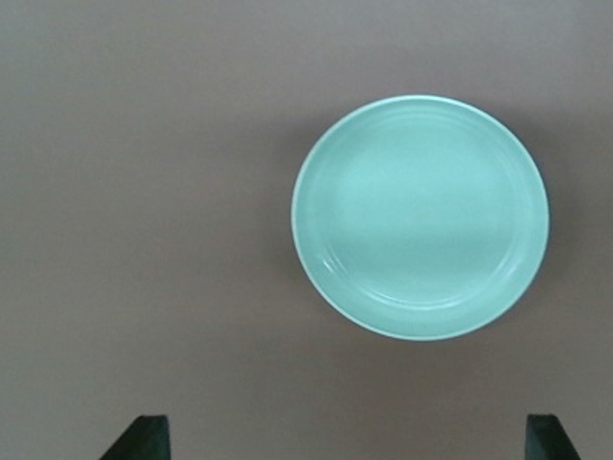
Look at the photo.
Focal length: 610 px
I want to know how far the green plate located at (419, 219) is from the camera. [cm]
48.0 centimetres
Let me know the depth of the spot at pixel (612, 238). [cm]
45.5 centimetres
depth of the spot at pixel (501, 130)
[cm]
42.8 centimetres
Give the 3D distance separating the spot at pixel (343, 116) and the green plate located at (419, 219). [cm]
10.2 centimetres
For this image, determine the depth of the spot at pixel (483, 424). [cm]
52.8 centimetres
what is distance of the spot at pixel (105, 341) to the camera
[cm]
57.8 centimetres
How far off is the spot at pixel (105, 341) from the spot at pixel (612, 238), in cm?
44.8 centimetres
